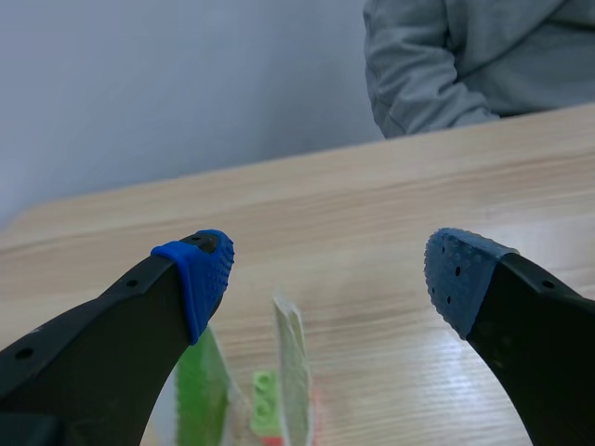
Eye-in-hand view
Measured from the camera, the point at <176, 120> is 24.3 inches away.
Measured in 3D, the distance from the point at <508, 223> to the point at <462, 377> is 5.8 inches.
The distance from the camera to the point at <508, 223> is 12.2 inches.
The z-distance from the camera to the point at <462, 377> is 9.2 inches.
